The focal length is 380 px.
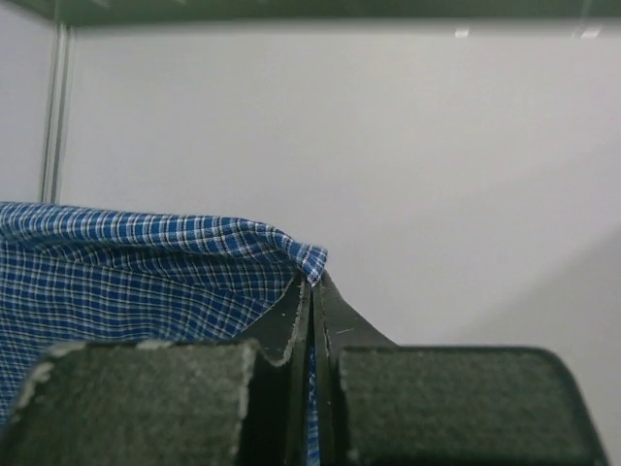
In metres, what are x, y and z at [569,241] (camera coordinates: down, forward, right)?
(0.013, 0.443, 0.300)

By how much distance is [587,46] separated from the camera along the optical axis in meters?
0.456

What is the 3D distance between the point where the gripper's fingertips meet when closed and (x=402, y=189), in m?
0.405

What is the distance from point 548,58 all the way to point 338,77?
278 mm

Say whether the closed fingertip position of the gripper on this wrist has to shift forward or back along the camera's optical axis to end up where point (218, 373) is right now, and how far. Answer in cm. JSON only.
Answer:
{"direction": "back", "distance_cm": 11.6}

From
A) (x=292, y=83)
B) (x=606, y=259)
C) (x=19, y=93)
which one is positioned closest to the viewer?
(x=606, y=259)

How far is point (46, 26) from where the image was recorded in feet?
2.572

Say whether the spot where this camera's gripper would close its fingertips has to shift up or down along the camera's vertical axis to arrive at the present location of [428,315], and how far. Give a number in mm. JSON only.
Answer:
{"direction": "down", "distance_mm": 96}

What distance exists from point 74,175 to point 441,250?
2.462 feet

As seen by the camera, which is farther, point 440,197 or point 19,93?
point 19,93

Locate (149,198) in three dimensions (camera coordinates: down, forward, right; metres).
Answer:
(-0.061, 0.716, -0.310)

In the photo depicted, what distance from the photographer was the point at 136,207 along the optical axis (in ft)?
2.394

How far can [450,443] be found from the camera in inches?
1.16

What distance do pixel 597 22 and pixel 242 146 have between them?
1.669ft

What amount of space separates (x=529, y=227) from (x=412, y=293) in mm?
166

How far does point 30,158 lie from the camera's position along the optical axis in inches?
31.67

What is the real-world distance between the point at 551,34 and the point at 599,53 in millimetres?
60

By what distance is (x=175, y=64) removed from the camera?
69.8 centimetres

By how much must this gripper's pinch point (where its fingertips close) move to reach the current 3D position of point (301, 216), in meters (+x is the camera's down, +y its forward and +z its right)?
(-0.038, 0.439, -0.019)

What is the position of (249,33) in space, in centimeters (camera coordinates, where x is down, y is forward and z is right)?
(-33.2, 64.0, -10.9)

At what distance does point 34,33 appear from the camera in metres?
0.774

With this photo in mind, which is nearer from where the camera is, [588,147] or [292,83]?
[588,147]

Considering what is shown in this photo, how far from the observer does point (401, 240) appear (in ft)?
1.724

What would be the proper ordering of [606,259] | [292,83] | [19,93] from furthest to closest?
[19,93], [292,83], [606,259]

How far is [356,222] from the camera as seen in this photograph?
552 mm

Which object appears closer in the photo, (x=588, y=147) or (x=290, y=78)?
(x=588, y=147)
